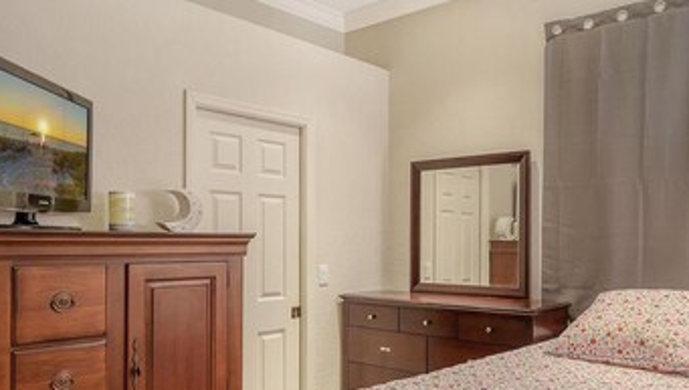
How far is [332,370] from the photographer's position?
12.8ft

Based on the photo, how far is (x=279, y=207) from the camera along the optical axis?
3774 mm

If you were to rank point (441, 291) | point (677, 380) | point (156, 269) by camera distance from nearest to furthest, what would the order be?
point (677, 380) → point (156, 269) → point (441, 291)

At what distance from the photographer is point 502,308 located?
3.11 metres

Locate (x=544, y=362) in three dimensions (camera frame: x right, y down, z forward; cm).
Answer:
(81, 68, 238)

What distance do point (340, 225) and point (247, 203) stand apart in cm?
68

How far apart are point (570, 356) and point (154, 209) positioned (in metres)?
2.06

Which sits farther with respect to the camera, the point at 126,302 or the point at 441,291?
the point at 441,291

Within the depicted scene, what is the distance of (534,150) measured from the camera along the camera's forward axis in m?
3.54

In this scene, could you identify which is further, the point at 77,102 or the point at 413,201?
the point at 413,201

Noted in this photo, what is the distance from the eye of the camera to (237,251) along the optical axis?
9.23ft

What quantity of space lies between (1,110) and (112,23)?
0.92 metres

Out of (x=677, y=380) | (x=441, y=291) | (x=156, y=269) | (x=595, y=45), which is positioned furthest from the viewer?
(x=441, y=291)

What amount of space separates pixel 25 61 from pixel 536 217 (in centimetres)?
260

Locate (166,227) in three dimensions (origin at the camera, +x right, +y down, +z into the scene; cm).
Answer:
(-79, 15, 293)

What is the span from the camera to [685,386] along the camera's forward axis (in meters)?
1.97

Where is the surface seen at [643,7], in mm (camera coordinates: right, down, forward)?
(1531, -960, 3060)

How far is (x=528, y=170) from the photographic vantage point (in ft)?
11.5

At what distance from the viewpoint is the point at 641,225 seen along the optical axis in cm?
298

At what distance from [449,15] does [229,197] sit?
182 cm

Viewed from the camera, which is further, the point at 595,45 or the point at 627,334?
the point at 595,45

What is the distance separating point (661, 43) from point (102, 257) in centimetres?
271

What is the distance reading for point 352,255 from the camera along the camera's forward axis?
408cm
